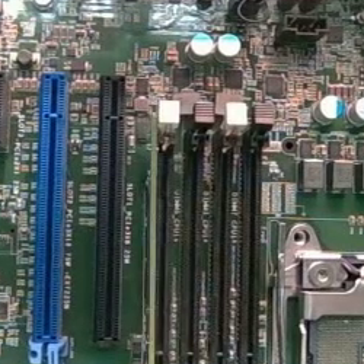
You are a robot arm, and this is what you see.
the spot at pixel (101, 6) camera depth	0.207 m
the spot at pixel (207, 47) depth value	0.202 m
estimated 3D distance, the spot at pixel (324, 245) to the spot at pixel (289, 363)	0.043 m
